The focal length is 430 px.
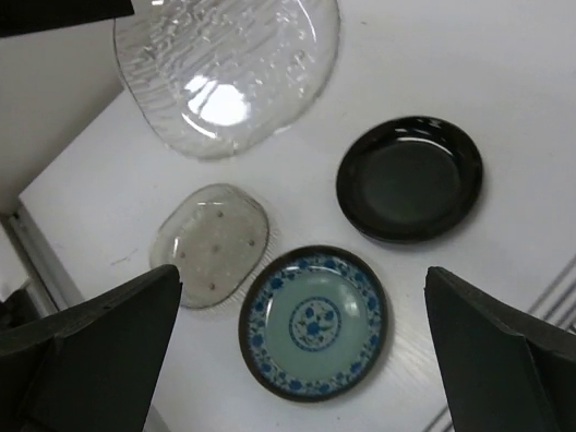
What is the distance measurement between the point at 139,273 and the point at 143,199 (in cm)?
10.8

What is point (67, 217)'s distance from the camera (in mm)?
630

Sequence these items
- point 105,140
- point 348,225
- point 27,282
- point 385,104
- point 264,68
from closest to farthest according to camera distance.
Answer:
point 264,68 → point 348,225 → point 385,104 → point 27,282 → point 105,140

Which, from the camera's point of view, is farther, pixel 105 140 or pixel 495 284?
pixel 105 140

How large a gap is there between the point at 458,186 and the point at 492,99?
4.56 inches

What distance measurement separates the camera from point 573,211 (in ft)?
1.21

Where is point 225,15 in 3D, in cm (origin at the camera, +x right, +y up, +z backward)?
(-3.8, 12.3, -26.6)

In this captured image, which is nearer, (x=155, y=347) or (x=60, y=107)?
(x=155, y=347)

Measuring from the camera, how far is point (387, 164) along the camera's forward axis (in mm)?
461

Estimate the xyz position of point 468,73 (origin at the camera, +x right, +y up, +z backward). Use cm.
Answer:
(20.7, 16.4, -47.8)

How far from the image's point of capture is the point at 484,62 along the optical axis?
476 millimetres

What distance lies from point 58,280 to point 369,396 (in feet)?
1.44

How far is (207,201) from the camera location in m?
0.54

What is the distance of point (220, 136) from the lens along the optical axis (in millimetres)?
261

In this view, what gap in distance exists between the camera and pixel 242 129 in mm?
256

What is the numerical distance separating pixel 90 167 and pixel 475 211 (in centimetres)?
54.7

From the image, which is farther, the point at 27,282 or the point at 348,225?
the point at 27,282

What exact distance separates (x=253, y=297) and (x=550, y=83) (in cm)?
38.5

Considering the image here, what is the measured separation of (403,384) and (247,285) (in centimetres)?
19.1

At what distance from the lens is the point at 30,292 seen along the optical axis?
1.913 ft

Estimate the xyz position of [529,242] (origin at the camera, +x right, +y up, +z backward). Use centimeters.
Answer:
(22.0, -2.4, -37.3)

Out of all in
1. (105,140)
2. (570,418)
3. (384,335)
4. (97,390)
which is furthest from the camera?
(105,140)

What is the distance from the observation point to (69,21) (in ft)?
0.85
